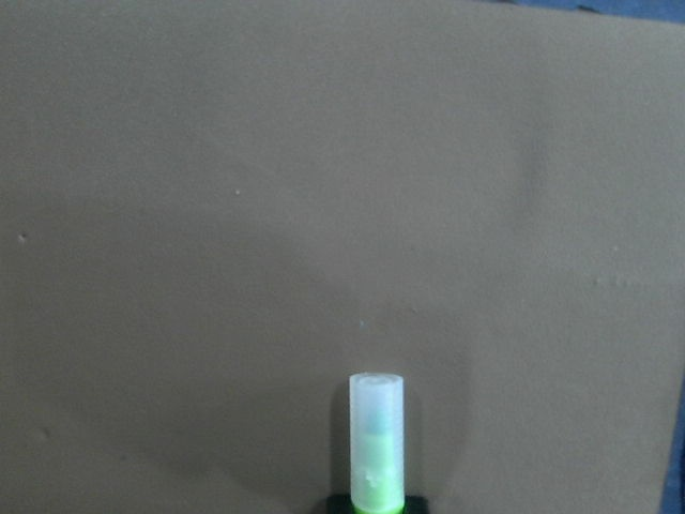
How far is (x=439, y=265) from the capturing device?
0.498ft

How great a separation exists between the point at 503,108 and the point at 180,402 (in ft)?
0.447

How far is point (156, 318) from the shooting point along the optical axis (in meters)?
0.161

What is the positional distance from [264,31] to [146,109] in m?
0.046

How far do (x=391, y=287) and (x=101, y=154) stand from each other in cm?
10.4

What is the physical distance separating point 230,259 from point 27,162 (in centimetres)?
7.7

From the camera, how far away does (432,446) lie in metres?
0.152

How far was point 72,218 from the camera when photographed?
6.45 inches

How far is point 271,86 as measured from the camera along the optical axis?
0.516 ft

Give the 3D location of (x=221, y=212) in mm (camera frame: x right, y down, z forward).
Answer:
(-39, -15, 159)

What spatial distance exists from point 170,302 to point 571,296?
0.407 ft

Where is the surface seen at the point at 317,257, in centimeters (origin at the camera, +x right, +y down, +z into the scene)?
(-0.8, -0.1, 15.6)

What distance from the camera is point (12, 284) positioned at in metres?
0.166

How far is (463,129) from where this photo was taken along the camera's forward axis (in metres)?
0.151

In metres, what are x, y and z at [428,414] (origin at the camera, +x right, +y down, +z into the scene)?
(0.026, 0.047, 0.152)

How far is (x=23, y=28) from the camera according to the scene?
166mm

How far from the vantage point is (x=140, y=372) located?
0.161m

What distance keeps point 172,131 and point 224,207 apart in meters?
0.030
